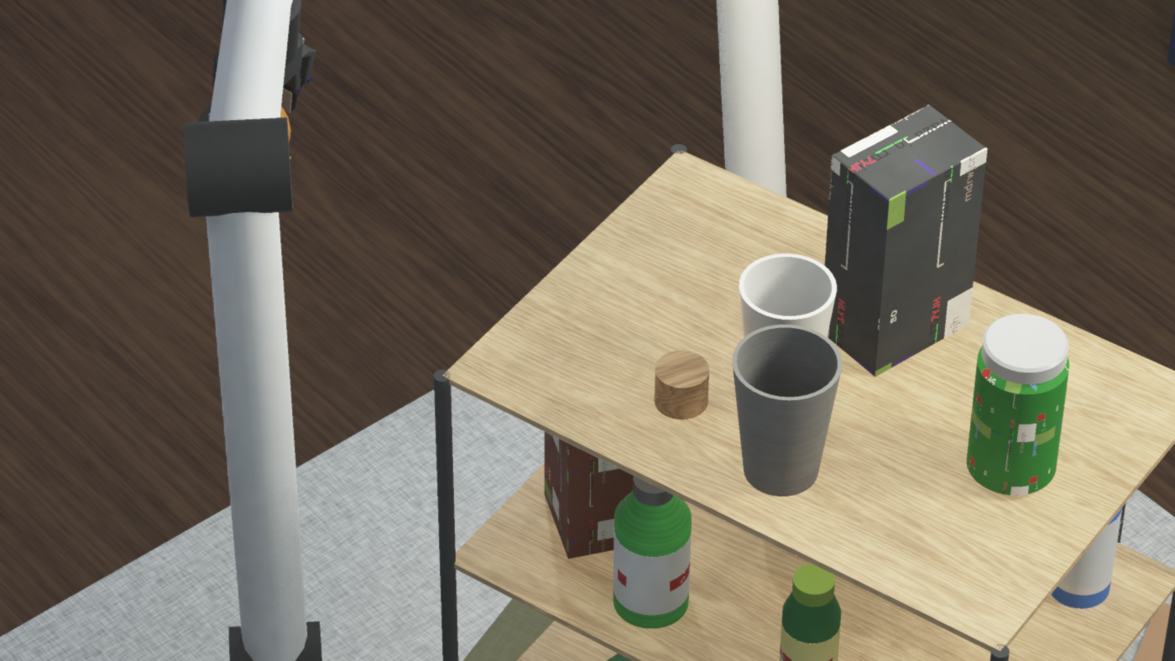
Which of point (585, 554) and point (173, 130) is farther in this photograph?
point (173, 130)

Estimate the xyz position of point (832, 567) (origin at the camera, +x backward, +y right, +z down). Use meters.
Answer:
(-2.525, 0.166, 0.161)

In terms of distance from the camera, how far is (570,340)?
8.818 feet

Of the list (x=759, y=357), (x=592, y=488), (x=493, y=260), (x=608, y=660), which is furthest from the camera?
(x=493, y=260)

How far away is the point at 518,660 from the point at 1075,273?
1.47 metres

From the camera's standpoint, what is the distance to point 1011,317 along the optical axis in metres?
2.53

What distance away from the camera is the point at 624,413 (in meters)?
2.63

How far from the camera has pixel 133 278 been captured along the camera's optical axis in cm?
425.4

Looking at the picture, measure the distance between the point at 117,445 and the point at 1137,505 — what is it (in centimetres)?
135.6

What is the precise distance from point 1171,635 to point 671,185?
1.677ft

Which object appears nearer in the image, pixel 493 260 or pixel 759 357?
pixel 759 357

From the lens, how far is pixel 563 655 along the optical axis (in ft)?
9.78

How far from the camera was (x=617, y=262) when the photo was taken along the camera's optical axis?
2749 mm

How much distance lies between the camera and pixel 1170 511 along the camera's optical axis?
3993 millimetres

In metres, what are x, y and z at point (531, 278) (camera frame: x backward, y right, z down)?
(-4.259, -0.064, -0.060)

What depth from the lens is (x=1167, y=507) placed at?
4.00m

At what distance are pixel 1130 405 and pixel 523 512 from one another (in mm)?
481
